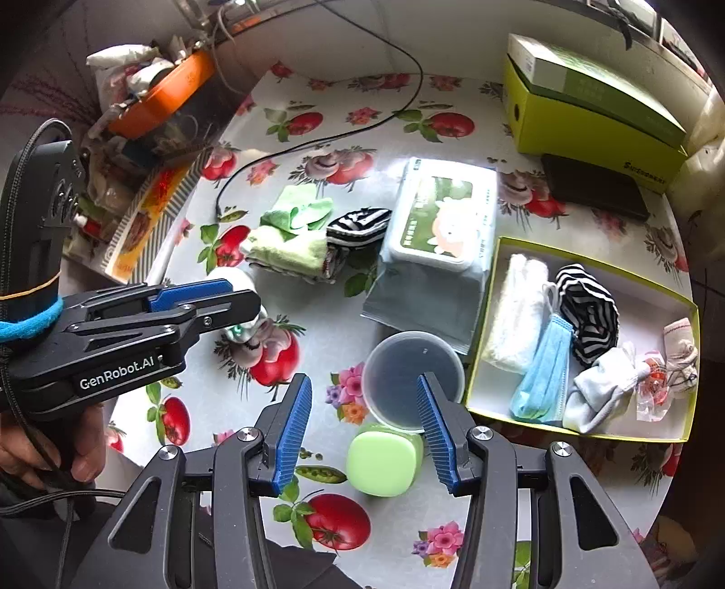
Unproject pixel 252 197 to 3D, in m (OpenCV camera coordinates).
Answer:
(-0.162, -0.164, 0.368)

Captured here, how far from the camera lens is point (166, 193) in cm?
46.6

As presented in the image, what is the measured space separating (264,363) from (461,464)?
25.2 centimetres

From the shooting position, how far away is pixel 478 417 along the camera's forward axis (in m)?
0.211

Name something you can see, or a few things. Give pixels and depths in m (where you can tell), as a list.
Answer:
- clear round container (410, 376)
- striped sock (587, 308): 0.186 m
- green case (383, 458): 0.169 m
- blue mask (543, 371): 0.176 m
- shallow yellow-rimmed box (643, 317)
- yellow-green carton (582, 130)

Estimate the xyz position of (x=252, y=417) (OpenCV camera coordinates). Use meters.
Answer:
(-0.118, 0.118, 0.267)

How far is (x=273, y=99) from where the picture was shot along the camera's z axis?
15.89 inches

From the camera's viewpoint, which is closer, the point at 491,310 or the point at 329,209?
the point at 491,310

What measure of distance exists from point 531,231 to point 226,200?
428 mm

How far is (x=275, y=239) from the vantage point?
280mm

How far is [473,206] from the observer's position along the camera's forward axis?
0.666 feet

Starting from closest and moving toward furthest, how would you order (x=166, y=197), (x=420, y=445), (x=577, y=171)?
(x=420, y=445)
(x=577, y=171)
(x=166, y=197)

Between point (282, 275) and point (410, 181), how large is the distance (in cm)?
17.3

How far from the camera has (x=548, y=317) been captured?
0.657ft

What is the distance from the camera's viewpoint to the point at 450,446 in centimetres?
7.3

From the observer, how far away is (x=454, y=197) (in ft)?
0.685

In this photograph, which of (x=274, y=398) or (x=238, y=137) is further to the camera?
(x=238, y=137)

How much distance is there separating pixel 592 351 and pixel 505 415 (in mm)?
101
